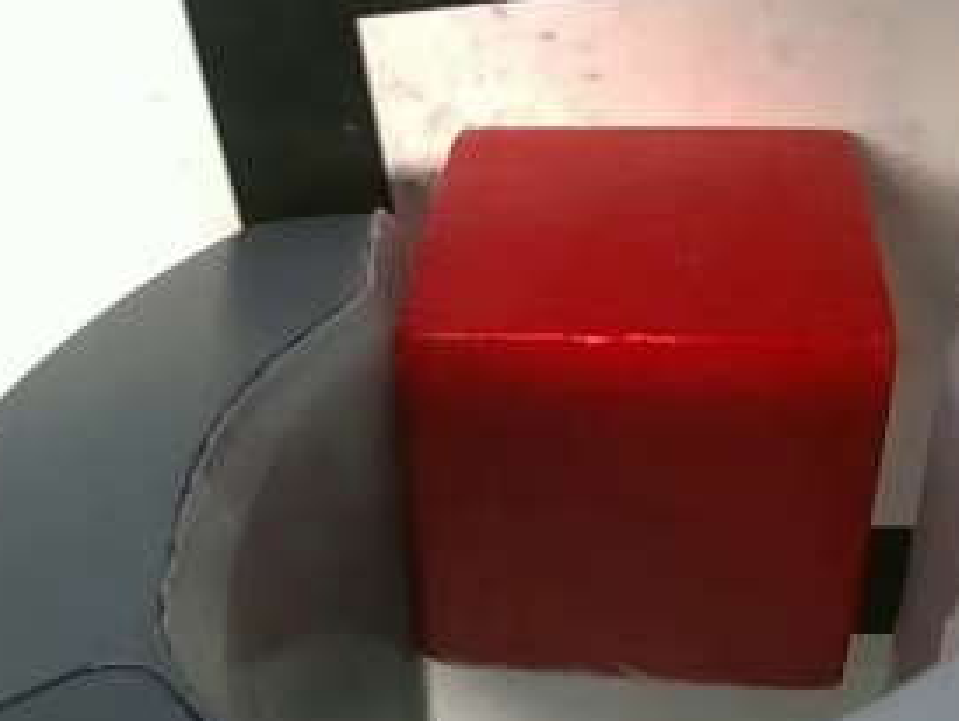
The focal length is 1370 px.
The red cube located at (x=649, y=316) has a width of 3.8 cm.
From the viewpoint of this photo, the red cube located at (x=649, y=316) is 11.0 cm away.
